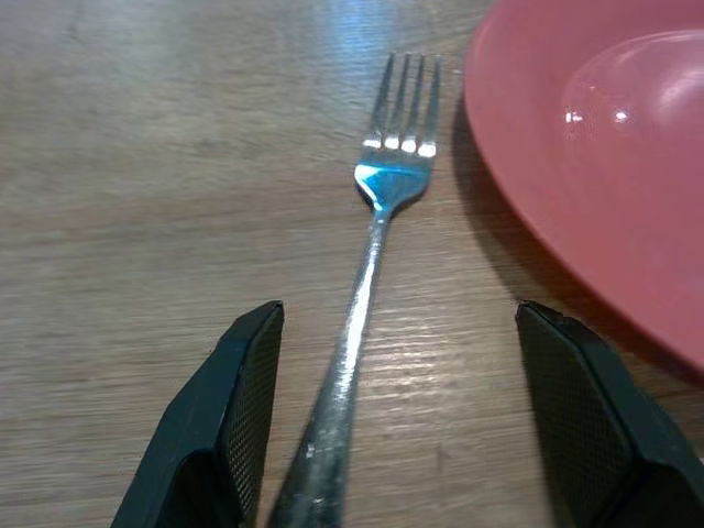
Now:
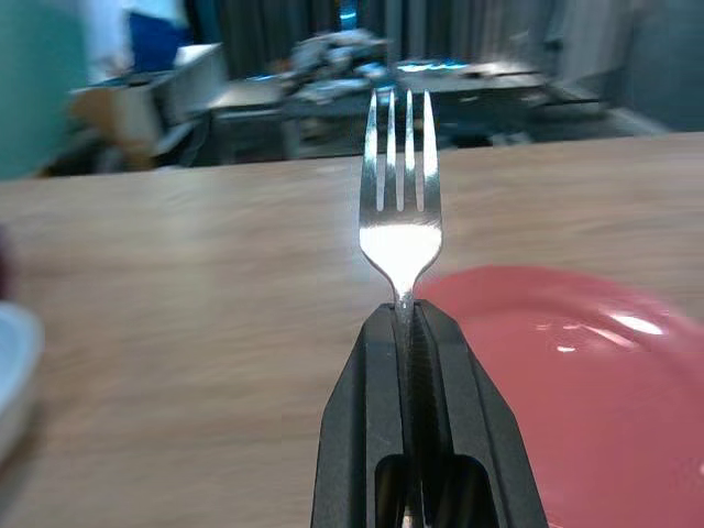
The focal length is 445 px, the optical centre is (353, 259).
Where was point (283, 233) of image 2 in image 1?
out of view
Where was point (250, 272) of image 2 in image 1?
out of view
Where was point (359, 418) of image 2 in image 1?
on the gripper
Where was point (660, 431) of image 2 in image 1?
out of view
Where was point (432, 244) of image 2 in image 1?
moved
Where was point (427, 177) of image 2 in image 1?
moved
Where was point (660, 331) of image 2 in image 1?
out of view
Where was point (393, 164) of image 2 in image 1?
moved
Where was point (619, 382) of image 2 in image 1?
out of view
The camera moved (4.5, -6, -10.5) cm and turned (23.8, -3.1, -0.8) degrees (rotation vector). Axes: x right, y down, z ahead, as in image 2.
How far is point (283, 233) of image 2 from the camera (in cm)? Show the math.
Match in image 1: out of view, so can't triangulate
Depth ≈ 41.4 cm
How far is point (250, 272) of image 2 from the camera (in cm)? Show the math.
Match in image 1: out of view, so can't triangulate
Depth ≈ 36.4 cm
